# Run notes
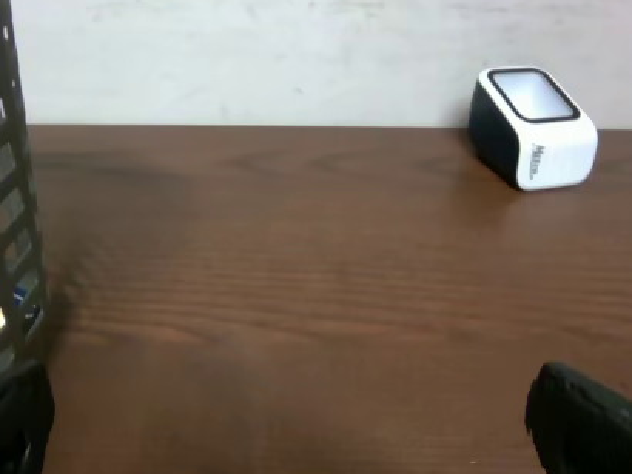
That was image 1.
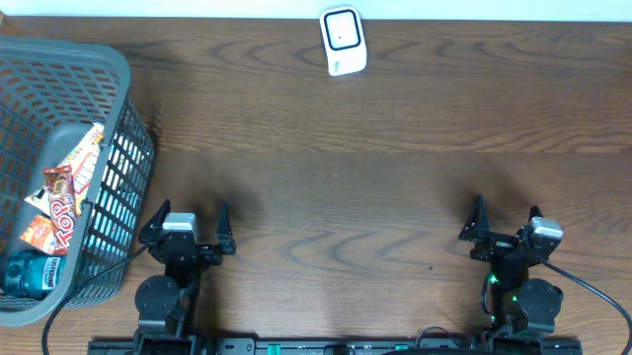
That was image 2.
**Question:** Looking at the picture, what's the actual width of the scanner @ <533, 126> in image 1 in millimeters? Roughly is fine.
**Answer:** About 119 millimetres.

